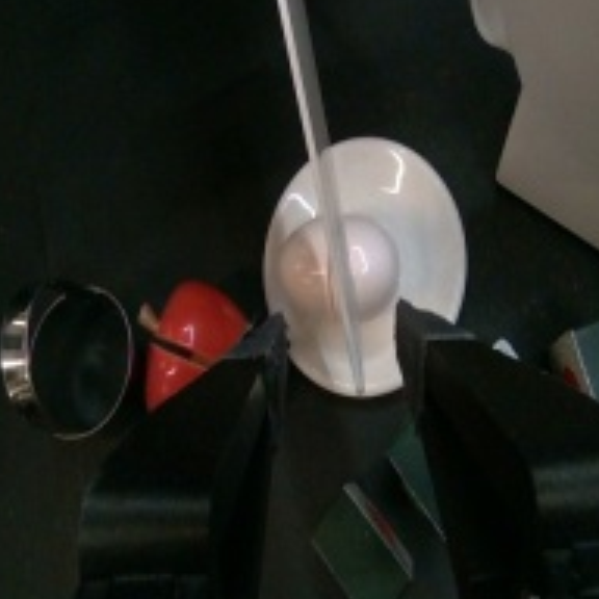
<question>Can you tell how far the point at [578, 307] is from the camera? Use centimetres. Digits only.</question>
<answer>22.0</answer>
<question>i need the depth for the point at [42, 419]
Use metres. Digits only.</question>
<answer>0.213</answer>
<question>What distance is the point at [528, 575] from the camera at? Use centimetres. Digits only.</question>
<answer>7.7</answer>
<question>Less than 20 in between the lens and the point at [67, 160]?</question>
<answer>yep</answer>
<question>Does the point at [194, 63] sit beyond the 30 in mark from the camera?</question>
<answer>nope</answer>
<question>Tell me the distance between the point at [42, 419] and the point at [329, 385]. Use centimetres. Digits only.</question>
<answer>12.6</answer>
